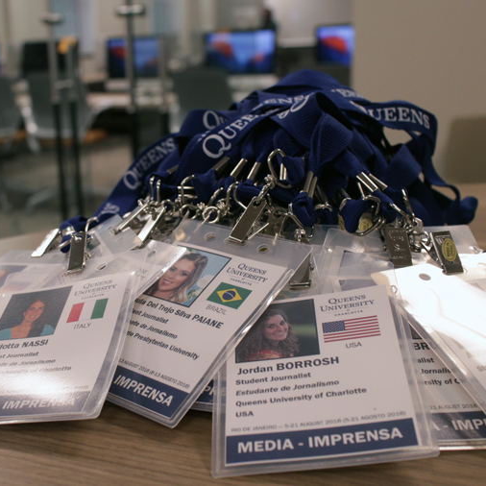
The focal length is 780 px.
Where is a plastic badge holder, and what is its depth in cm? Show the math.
Position in the image: (429, 366)
Edges: (337, 230), (479, 447)
Span in pixels = √((479 - 337)² + (447 - 230)²) = 259 px
Actual span ≈ 12.9 cm
Distance from the camera = focal length · actual span / span in pixels = 780 · 12.9 / 259 = 38.8 cm
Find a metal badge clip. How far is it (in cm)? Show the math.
Position in the image: (250, 216)
Edges: (235, 243), (272, 179)
Span in pixels = √((272 - 235)² + (243 - 179)²) = 74 px
Actual span ≈ 4.5 cm
Distance from the camera = focal length · actual span / span in pixels = 780 · 4.5 / 74 = 47.4 cm
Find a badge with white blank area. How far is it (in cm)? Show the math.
Position in the image: (320, 390)
Edges: (214, 426), (410, 357)
Span in pixels = √((410 - 214)² + (426 - 357)²) = 208 px
Actual span ≈ 10.1 cm
Distance from the camera = focal length · actual span / span in pixels = 780 · 10.1 / 208 = 37.9 cm
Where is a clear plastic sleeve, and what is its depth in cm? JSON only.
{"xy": [47, 350], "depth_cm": 42.7}
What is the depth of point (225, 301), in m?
0.43
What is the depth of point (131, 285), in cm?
44.8
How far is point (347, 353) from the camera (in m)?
0.39
